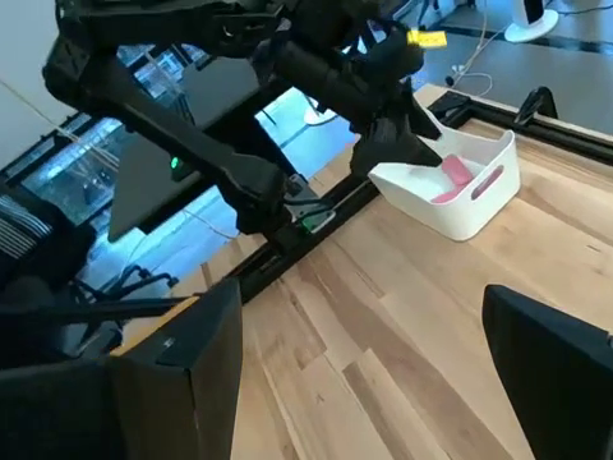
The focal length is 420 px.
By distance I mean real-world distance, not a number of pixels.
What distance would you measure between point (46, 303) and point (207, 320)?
2.058 metres

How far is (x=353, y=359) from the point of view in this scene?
492 millimetres

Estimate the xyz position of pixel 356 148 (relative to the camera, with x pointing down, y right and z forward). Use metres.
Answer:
(-0.080, 0.051, 0.409)

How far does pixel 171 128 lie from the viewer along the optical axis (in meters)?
0.564

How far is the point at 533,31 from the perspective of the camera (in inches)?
87.88

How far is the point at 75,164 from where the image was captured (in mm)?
2975

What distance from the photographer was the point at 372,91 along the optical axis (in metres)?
0.417

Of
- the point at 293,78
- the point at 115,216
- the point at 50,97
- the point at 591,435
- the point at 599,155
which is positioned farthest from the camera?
the point at 50,97

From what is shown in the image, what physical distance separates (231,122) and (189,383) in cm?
92.8

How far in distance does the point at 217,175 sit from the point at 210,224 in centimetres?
223.8

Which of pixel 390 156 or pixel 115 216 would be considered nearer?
pixel 390 156

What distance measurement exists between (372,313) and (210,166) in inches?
11.63

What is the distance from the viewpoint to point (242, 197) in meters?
0.595

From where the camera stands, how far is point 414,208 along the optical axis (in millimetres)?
554

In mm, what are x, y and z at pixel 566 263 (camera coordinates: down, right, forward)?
(36, 279, 416)

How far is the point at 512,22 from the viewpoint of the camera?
2.408m

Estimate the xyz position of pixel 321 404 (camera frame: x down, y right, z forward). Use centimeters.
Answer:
(20.0, 1.8, 47.6)

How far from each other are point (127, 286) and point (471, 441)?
8.261 ft

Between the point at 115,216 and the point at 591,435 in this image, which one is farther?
the point at 115,216

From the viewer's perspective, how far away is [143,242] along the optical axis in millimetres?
3119

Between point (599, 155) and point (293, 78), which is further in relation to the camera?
point (599, 155)

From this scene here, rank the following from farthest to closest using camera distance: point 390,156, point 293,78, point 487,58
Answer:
point 487,58, point 293,78, point 390,156

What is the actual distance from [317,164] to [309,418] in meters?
2.142
